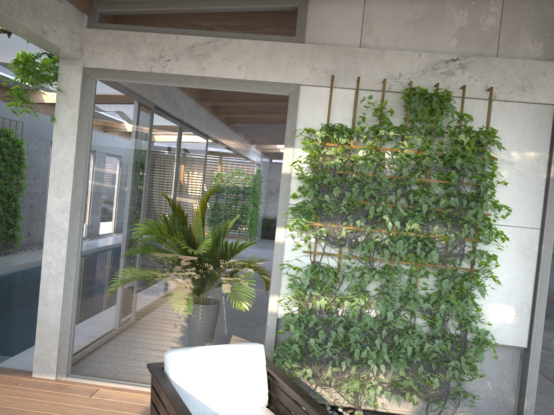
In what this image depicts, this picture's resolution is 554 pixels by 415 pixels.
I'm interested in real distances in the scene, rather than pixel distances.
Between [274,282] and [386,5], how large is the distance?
2.39 m

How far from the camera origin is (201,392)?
284cm

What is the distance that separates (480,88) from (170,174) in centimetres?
257

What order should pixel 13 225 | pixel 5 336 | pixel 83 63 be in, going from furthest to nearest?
pixel 13 225 → pixel 5 336 → pixel 83 63

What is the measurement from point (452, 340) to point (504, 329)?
0.46 metres

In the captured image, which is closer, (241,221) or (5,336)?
(241,221)

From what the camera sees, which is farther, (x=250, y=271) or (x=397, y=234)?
(x=250, y=271)

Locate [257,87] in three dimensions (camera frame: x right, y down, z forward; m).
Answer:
(-0.16, -0.98, 3.89)

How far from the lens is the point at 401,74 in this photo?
378 centimetres

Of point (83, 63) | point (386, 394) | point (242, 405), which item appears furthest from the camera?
point (83, 63)

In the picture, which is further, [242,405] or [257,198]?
[257,198]

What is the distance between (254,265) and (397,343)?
1283 mm

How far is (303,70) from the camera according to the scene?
12.6 ft

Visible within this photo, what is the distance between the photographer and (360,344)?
3751 mm

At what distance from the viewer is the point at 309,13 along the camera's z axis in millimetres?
3866

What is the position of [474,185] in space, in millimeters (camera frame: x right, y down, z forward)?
(1488, -165, 3621)

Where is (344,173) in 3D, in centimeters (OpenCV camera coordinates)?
(52, -26, 372)

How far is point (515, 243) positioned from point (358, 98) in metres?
1.68

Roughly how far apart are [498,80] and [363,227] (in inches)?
60.7

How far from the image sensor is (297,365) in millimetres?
3639

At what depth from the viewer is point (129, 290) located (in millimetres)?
4056

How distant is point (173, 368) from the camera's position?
2828 mm

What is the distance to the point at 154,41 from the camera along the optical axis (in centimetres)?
394
